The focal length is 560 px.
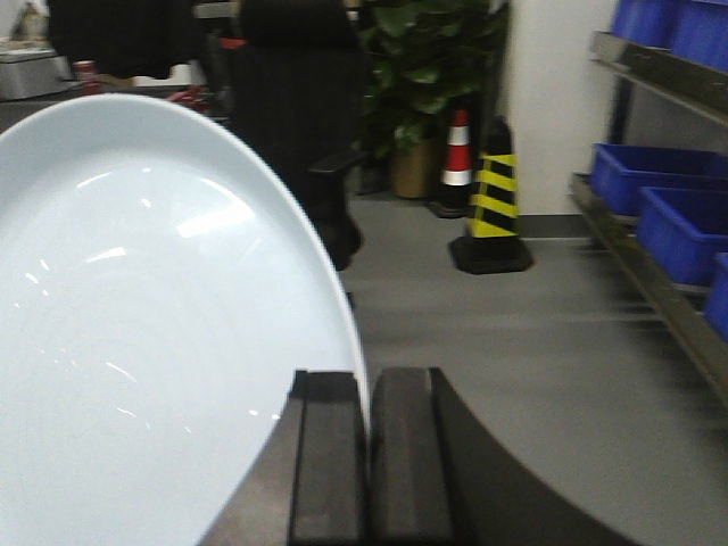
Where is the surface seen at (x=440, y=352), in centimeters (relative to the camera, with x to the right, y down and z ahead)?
(25.5, 32.2, 185.0)

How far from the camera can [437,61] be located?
2.61 metres

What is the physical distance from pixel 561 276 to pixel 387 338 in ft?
2.72

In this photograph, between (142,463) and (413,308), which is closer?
(142,463)

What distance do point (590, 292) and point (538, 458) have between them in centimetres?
93.5

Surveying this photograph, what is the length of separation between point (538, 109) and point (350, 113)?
120.0 centimetres

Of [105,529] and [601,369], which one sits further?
[601,369]

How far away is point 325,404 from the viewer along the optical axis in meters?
0.10

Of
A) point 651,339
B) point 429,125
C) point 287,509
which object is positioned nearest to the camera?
point 287,509

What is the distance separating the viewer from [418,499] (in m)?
0.08

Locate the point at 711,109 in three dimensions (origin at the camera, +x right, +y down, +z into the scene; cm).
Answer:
(88.2, -36.6, 143.7)

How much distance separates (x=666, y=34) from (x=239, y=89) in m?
1.40

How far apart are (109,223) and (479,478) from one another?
0.15m

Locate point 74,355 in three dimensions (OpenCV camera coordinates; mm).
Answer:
(-92, 33, 182)

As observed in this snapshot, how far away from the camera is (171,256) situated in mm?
176

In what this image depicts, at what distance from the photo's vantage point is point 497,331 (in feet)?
6.39

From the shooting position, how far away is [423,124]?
2737mm

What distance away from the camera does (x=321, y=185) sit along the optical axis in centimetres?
174.2

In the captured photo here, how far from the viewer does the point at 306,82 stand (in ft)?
5.47

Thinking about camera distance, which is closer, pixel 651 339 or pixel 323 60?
pixel 323 60

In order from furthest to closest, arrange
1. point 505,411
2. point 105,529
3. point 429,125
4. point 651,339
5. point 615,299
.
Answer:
point 429,125 > point 615,299 > point 651,339 > point 505,411 > point 105,529

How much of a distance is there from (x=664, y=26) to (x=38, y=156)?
2131mm

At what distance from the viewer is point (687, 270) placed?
159.6 cm
